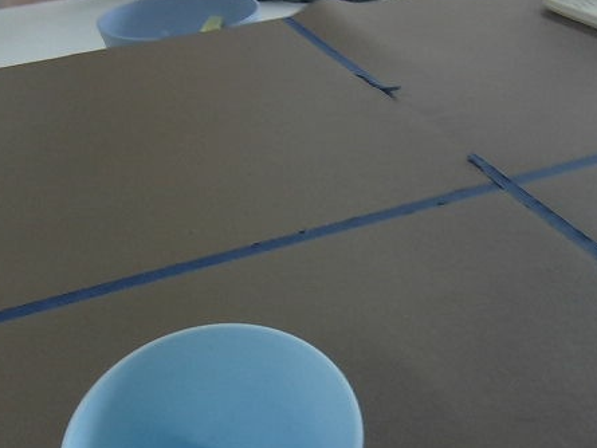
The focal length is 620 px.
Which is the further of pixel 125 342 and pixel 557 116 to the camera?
pixel 557 116

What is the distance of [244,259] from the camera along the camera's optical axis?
0.349 meters

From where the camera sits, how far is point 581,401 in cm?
26.2

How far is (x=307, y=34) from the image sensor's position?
2.149 feet

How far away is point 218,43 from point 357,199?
326 millimetres

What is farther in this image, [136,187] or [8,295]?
[136,187]

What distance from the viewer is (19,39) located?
3.366 feet

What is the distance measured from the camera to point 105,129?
19.45 inches

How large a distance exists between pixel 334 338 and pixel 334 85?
11.85 inches

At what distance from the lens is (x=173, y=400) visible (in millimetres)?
184

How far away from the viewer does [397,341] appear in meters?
0.294

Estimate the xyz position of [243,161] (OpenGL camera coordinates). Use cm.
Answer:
(-3.9, 4.4, -44.2)

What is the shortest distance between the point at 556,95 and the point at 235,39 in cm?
31.6

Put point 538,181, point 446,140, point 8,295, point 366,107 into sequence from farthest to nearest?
1. point 366,107
2. point 446,140
3. point 538,181
4. point 8,295

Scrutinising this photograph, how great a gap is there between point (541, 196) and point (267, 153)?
0.599ft

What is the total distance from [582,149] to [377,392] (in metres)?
0.260

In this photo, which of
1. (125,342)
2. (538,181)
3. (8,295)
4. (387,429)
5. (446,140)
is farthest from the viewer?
(446,140)

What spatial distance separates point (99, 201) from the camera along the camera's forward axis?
1.331 ft

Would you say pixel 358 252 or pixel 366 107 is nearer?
pixel 358 252

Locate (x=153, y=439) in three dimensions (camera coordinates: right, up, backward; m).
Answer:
(-0.044, -0.065, -0.183)

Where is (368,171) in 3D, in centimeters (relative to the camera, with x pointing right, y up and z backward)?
(4.6, 3.5, -42.4)

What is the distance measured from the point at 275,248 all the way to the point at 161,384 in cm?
18.1

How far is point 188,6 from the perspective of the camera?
83.7cm
